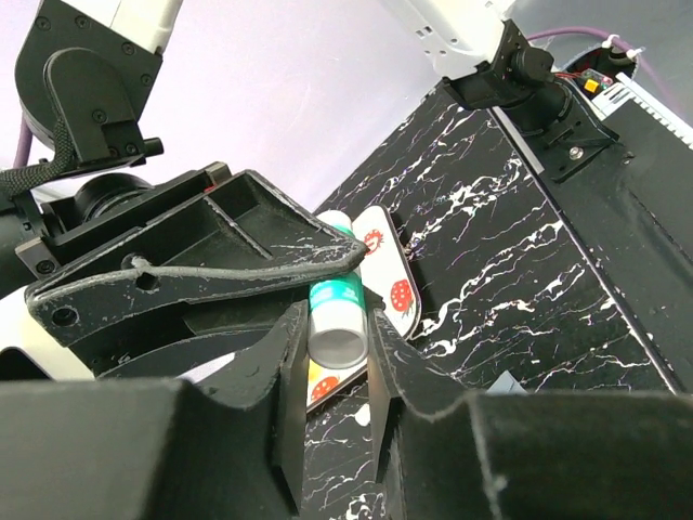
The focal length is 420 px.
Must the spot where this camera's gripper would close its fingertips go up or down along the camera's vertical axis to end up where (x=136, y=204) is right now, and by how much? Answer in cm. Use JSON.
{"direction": "up", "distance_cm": 4.5}

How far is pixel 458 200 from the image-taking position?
23.10 inches

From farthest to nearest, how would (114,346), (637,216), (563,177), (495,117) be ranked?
(495,117)
(563,177)
(637,216)
(114,346)

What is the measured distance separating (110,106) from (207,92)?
0.593m

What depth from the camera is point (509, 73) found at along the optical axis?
425 millimetres

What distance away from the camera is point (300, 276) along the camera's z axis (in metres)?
0.147

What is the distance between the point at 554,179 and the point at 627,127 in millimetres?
83

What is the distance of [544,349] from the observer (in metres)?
0.419

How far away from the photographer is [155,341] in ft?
0.579

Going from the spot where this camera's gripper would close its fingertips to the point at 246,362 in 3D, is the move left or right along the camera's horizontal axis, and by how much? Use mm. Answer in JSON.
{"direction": "left", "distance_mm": 21}

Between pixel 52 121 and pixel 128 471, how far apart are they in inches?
9.25

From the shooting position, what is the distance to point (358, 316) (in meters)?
0.133

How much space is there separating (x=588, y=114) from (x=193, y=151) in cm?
68.1

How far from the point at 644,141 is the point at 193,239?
0.445 m

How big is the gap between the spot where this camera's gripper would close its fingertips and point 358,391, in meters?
0.474

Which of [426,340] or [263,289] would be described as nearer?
[263,289]

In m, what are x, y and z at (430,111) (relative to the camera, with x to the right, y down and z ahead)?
(0.140, -0.260, 0.716)

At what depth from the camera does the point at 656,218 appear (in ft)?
1.247

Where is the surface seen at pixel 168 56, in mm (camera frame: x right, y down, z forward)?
(-300, -345, 697)

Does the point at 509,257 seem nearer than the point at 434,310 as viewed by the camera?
Yes

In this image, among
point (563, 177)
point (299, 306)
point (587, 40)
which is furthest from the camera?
point (587, 40)

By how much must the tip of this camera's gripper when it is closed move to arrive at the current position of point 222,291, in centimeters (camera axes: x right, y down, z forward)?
(-4.4, -0.9, 0.6)

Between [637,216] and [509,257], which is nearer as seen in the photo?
[637,216]

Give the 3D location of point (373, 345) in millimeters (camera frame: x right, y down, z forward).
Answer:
(7, 23, 118)

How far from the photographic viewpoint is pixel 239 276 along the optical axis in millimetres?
151

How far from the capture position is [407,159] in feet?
2.333

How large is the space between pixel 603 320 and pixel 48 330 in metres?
0.418
